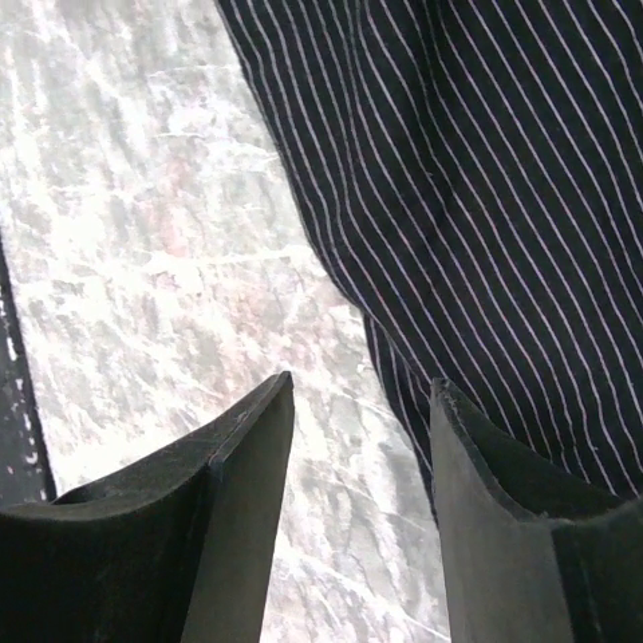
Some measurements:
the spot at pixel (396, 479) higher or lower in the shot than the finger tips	lower
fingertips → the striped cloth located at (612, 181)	3.4 inches
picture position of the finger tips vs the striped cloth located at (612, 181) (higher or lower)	lower
